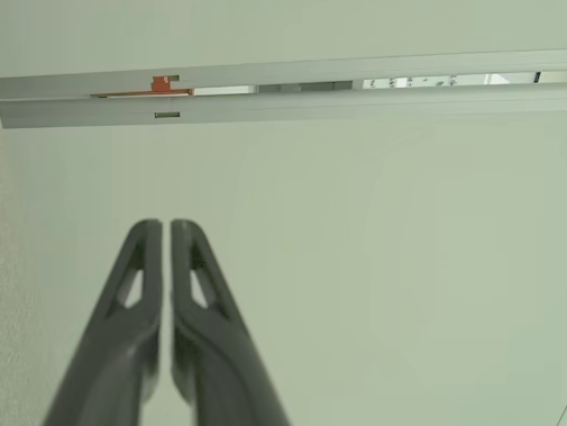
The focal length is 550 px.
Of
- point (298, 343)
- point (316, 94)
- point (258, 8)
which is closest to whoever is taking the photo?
point (258, 8)

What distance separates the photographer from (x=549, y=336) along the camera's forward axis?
1047 mm

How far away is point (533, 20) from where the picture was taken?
751mm

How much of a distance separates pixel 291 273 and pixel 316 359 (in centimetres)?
20.0

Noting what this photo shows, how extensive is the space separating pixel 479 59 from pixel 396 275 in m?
0.347

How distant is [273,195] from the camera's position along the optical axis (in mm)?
824

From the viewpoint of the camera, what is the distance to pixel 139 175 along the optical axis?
2.544 feet

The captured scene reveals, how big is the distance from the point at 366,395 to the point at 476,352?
202 millimetres

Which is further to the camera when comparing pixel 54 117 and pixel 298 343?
pixel 298 343

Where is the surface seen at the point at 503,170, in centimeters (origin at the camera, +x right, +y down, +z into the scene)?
(29.9, -6.1, 85.8)

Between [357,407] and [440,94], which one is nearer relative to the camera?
[440,94]

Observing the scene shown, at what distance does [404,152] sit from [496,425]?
0.643 m

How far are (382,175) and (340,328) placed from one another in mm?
293

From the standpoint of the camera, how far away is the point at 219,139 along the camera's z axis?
765 millimetres

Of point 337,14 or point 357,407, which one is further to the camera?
point 357,407

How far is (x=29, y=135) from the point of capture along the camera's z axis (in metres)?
0.715

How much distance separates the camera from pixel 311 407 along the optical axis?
1081 millimetres

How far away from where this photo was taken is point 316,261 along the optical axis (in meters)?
0.897

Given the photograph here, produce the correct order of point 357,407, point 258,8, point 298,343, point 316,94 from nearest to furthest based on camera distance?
point 258,8 < point 316,94 < point 298,343 < point 357,407

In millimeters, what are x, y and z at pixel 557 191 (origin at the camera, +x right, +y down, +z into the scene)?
(382, -31, 892)

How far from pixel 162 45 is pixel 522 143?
509 millimetres

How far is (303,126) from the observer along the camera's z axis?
777mm

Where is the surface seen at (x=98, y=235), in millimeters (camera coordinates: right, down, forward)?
(-284, 35, 816)
